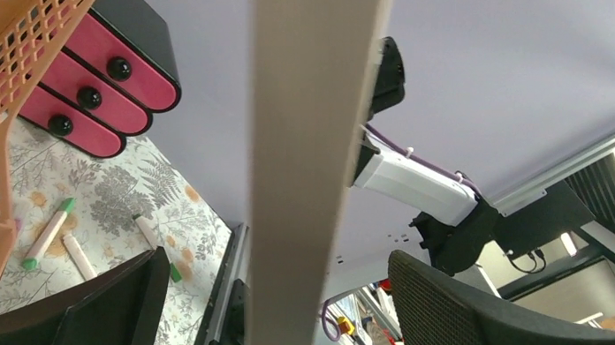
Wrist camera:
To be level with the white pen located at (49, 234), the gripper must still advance 168 millimetres.
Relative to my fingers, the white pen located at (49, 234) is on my left.
